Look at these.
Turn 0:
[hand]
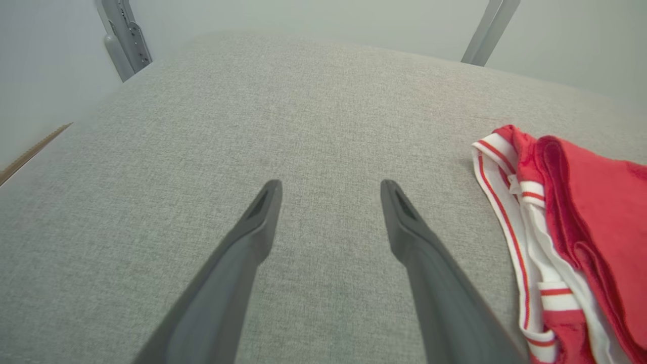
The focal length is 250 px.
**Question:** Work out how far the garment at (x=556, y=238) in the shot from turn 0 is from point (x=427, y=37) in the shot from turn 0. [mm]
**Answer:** 673 mm.

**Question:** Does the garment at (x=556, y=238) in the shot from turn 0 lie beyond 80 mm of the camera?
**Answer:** Yes.

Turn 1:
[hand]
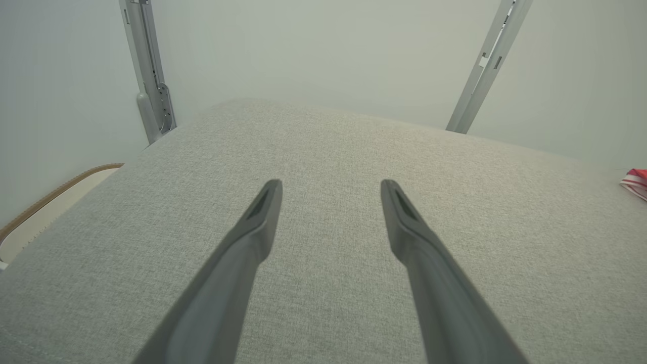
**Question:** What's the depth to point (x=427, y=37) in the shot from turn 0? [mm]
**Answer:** 667 mm.

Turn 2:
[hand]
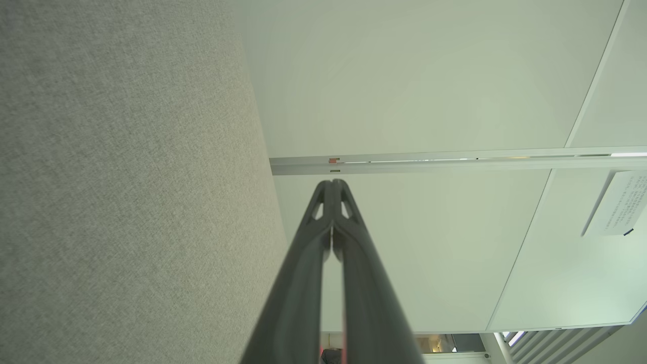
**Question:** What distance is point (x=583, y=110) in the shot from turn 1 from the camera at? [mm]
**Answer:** 718 mm.

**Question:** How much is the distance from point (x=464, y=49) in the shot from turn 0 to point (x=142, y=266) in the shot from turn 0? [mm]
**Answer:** 840 mm.

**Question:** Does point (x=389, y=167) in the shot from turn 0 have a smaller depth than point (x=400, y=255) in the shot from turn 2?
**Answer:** Yes.

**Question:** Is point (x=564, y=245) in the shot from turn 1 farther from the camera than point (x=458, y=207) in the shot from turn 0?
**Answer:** Yes.

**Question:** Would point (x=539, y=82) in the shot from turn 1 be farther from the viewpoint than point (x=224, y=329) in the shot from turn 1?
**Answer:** Yes.

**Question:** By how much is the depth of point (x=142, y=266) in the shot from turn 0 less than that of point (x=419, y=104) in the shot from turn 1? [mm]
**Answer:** 630 mm.

